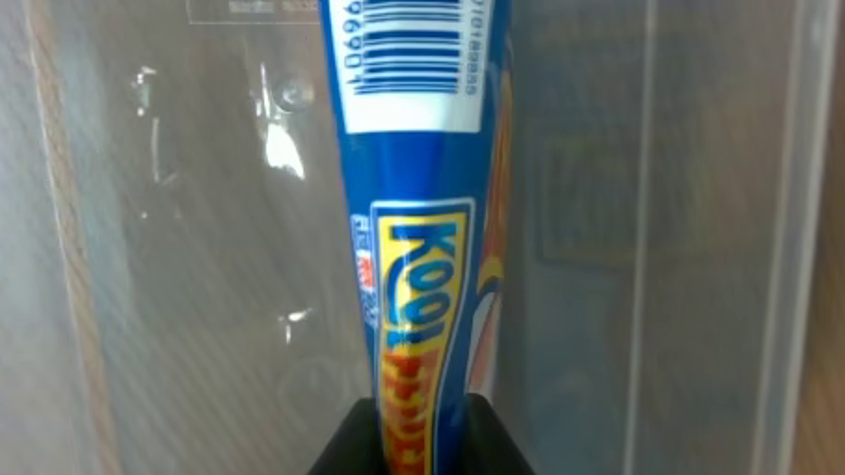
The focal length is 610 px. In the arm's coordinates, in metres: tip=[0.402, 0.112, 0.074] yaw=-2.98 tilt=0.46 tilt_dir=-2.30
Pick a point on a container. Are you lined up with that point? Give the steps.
Container: pixel (99, 377)
Where the gripper would land: (313, 302)
Offset right in the picture ≈ -0.057 m
Offset up in the picture ≈ -0.016 m
Picture right, in the arm's axes = (cos(yaw), sin(yaw)) = (cos(-2.98), sin(-2.98)) = (-0.987, -0.161)
Picture up, in the arm's axes = (-sin(yaw), cos(yaw)) = (0.161, -0.987)
Move = offset right × picture right + offset up × picture up = -0.057 × (-0.987, -0.161) + (-0.016) × (0.161, -0.987) = (0.054, 0.025) m
Target = tip + move = (0.402, 0.112) + (0.054, 0.025) = (0.456, 0.137) m
Distance to move = √(0.054² + 0.025²) = 0.060 m
Lined up (within 0.02 m)? 0.060 ≥ 0.02, so no
